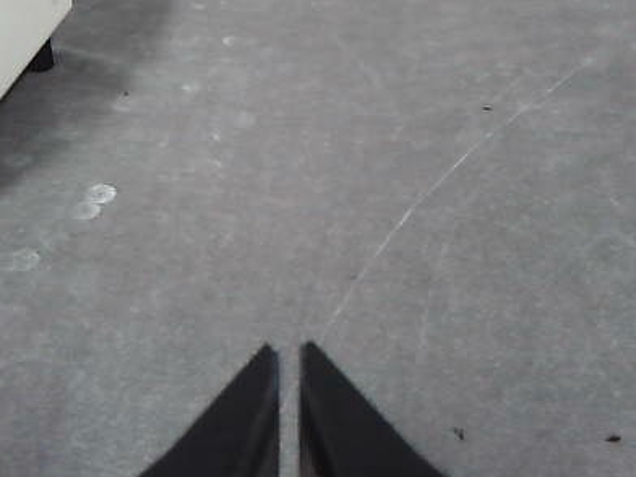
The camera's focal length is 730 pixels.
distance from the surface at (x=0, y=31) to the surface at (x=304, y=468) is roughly 13 inches
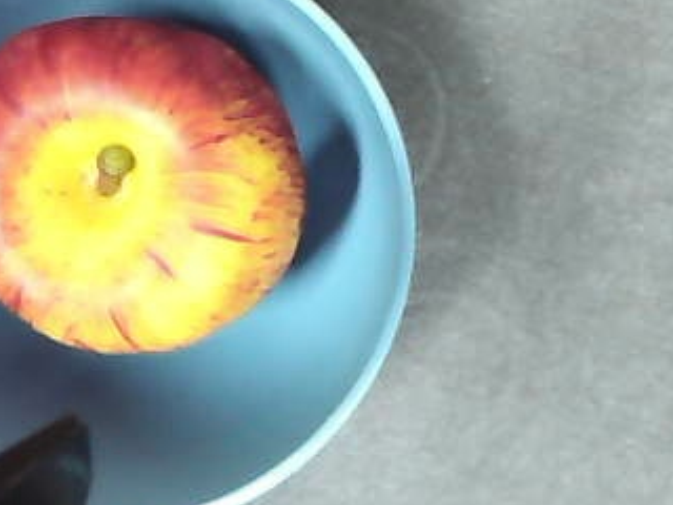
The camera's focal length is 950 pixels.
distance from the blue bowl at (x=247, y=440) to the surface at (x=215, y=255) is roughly 2 inches
